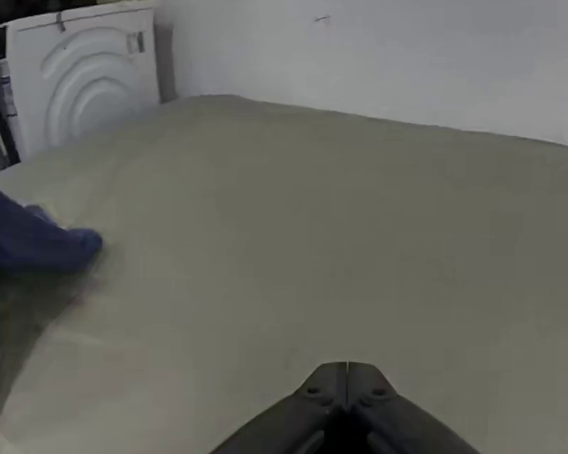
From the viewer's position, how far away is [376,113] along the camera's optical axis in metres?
1.132

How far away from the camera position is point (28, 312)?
424mm

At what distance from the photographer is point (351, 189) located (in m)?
0.655

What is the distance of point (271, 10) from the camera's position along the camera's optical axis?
1.145m

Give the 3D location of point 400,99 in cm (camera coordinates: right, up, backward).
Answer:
(32.5, 36.2, -107.2)

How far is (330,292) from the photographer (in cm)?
44.0

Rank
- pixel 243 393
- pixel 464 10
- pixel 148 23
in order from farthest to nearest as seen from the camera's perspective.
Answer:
pixel 148 23, pixel 464 10, pixel 243 393

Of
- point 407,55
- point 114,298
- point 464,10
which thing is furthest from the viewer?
point 407,55

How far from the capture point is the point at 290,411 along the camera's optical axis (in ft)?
0.288

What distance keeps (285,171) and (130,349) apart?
1.462ft

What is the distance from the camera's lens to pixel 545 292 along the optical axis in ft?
1.298

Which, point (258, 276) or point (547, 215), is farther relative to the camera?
point (547, 215)

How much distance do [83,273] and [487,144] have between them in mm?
852

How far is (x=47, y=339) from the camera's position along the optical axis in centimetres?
39.3

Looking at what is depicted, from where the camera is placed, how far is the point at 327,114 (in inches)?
42.89

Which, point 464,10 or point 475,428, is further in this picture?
point 464,10

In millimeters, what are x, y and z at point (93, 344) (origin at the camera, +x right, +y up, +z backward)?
(-200, -122, -387)

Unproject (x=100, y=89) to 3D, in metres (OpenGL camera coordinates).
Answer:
(-0.582, 0.407, -1.141)

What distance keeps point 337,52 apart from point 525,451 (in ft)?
3.619

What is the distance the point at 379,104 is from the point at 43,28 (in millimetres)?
986

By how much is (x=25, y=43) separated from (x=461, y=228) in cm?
111.0

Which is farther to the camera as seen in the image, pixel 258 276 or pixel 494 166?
pixel 494 166

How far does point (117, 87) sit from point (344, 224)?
0.998m
